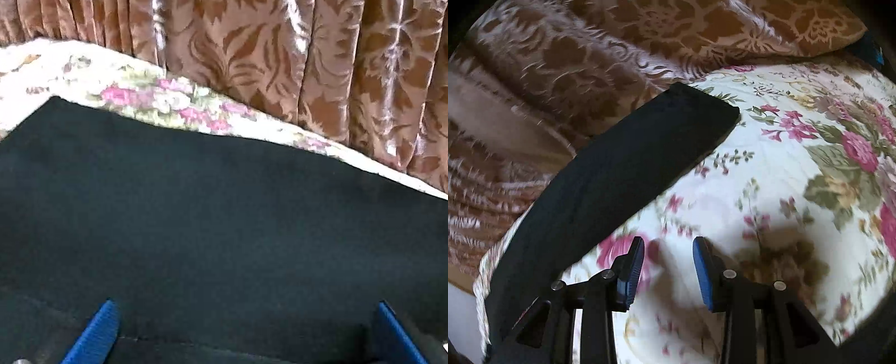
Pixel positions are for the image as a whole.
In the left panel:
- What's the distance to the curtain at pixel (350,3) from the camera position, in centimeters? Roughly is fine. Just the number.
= 33
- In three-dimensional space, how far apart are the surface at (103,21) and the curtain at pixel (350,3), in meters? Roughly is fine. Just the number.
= 0.37
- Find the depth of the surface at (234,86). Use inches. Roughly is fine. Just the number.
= 18
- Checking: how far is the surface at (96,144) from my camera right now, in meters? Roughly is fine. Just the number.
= 0.22
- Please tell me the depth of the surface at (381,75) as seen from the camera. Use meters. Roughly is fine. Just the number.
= 0.37
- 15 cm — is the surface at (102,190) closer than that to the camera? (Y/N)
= N
